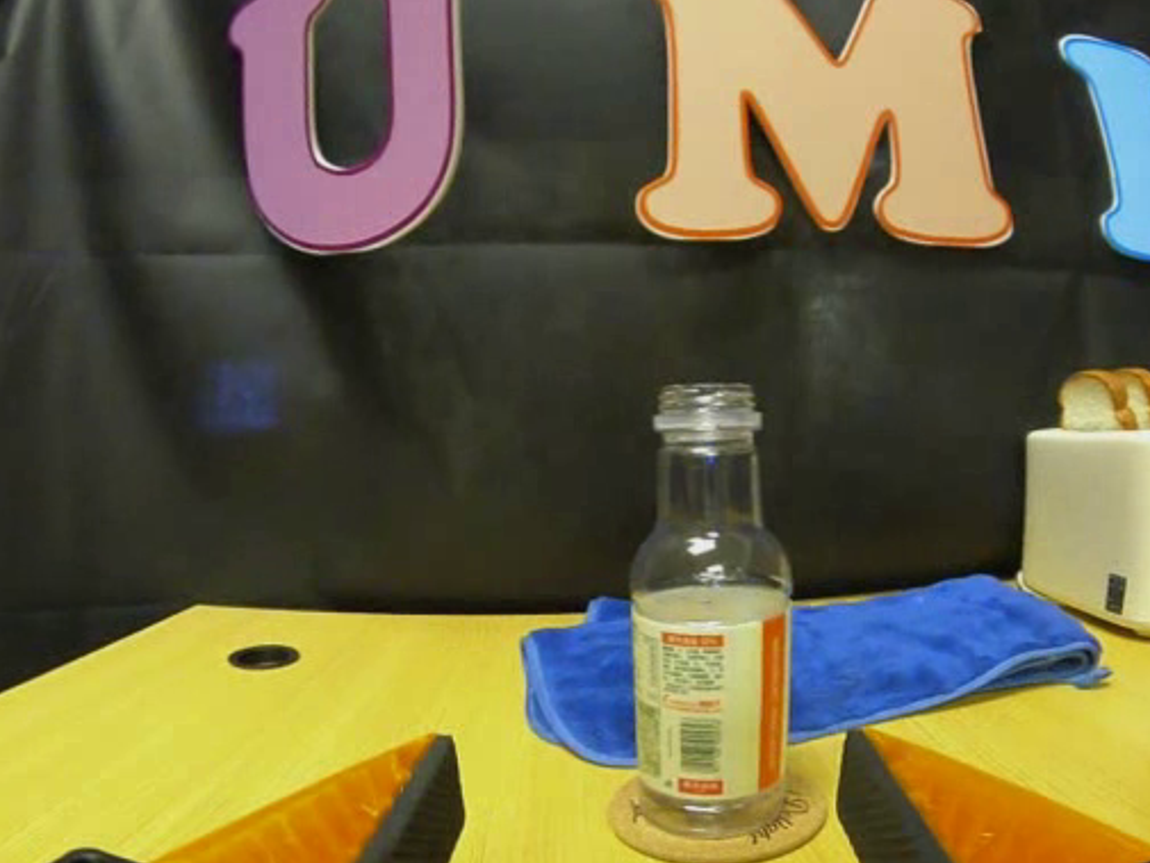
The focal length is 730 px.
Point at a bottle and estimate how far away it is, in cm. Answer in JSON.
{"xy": [702, 577], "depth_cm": 23.5}
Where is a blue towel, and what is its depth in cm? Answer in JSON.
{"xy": [905, 650], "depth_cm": 39.0}
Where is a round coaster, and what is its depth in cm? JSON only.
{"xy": [802, 809], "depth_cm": 25.7}
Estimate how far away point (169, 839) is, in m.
0.209
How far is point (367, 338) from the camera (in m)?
0.529
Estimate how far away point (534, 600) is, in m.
0.572
